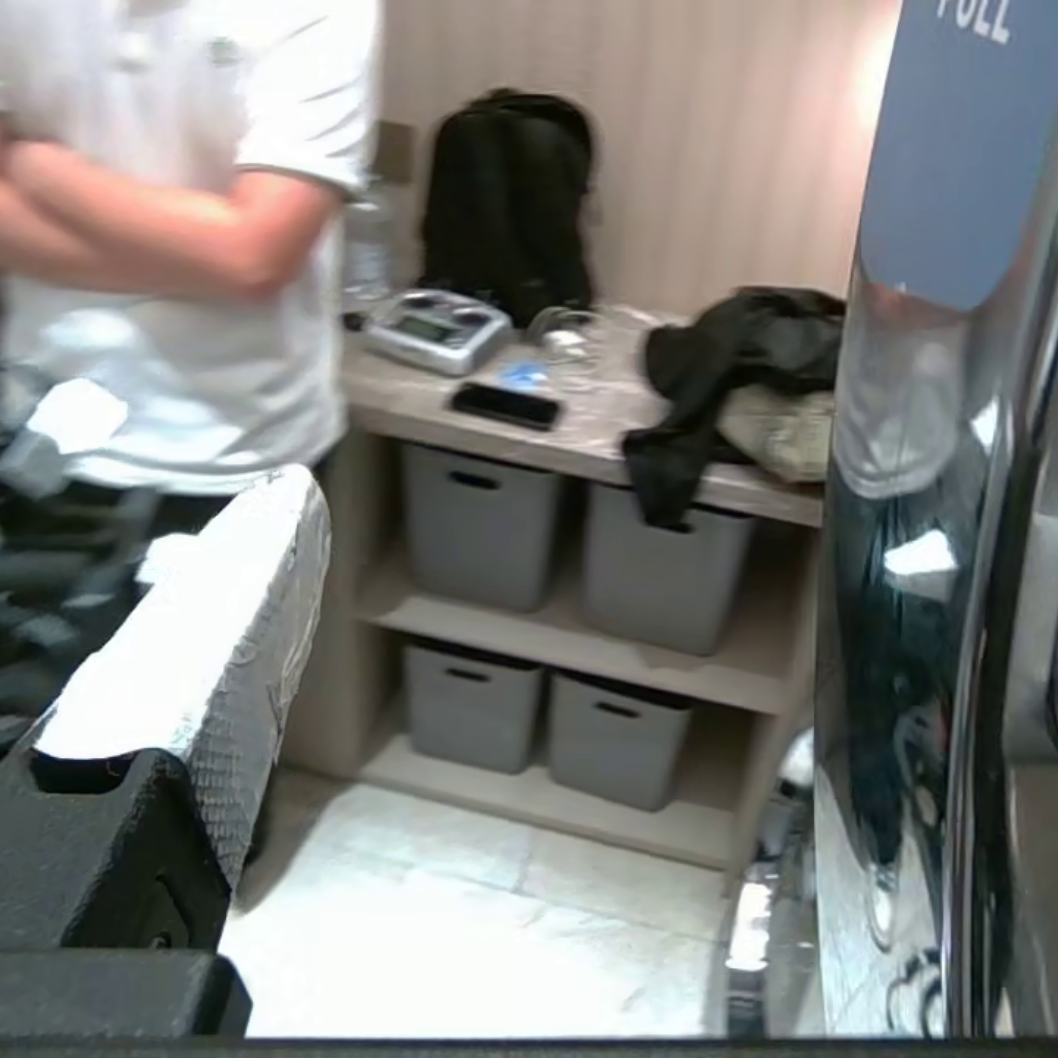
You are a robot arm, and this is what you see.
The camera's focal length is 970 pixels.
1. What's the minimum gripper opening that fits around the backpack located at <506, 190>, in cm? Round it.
22
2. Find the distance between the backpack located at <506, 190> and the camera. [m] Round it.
1.30
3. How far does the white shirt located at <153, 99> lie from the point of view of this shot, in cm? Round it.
93
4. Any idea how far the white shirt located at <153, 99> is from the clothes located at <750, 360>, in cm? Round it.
71
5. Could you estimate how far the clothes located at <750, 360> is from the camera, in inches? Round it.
48
